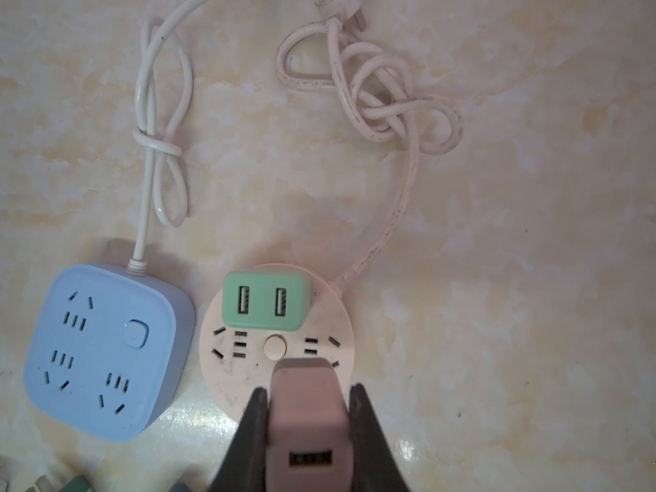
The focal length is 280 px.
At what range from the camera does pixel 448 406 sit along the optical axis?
19.8 centimetres

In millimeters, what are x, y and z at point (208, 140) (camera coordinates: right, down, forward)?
(-94, -78, 210)

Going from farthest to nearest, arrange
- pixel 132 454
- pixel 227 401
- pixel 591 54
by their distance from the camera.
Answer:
pixel 591 54 > pixel 132 454 > pixel 227 401

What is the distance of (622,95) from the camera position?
0.697 feet

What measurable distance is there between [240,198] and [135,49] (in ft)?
0.490

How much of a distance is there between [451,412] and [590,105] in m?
0.226

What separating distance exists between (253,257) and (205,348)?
0.219ft

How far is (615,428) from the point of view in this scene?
0.648 feet

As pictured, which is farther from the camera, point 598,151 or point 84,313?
point 598,151

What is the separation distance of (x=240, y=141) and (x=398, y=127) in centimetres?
11.7

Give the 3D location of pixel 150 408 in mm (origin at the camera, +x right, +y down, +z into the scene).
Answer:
(-115, 98, 168)

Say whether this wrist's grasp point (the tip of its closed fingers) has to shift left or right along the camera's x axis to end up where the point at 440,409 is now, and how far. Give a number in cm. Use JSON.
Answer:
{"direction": "right", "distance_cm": 8.6}

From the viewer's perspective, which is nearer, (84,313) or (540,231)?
(84,313)

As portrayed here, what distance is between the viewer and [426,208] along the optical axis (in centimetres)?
20.7

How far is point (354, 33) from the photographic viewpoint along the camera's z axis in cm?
21.6

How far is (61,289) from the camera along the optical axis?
17.3 cm

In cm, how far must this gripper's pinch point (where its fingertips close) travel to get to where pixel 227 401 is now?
10.2

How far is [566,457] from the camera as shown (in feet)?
0.643

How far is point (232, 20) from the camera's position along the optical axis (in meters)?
0.217

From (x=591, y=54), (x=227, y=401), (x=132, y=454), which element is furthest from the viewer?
(x=591, y=54)

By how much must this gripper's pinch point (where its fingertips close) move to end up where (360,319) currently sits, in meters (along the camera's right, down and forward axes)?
(0.032, -0.001, 0.108)

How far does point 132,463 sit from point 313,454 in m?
0.211

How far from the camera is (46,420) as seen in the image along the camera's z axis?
0.196 m

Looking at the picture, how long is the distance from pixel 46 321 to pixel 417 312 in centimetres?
25.6

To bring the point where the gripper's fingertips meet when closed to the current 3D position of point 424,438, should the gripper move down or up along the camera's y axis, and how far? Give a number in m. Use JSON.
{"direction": "down", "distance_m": 0.074}

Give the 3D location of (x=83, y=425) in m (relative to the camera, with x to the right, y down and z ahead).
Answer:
(-0.161, 0.110, 0.167)
